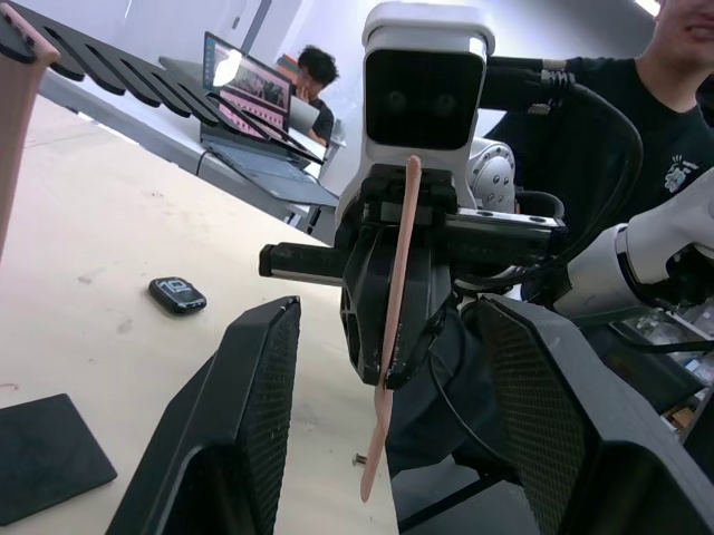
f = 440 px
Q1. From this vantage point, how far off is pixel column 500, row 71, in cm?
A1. 15.7 cm

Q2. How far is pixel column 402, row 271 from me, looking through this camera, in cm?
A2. 11.1 cm

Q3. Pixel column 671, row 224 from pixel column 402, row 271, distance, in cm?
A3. 21.4 cm

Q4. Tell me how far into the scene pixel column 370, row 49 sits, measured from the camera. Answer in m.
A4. 0.142 m

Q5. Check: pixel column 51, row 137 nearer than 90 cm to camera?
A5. Yep

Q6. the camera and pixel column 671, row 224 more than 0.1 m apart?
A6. Yep

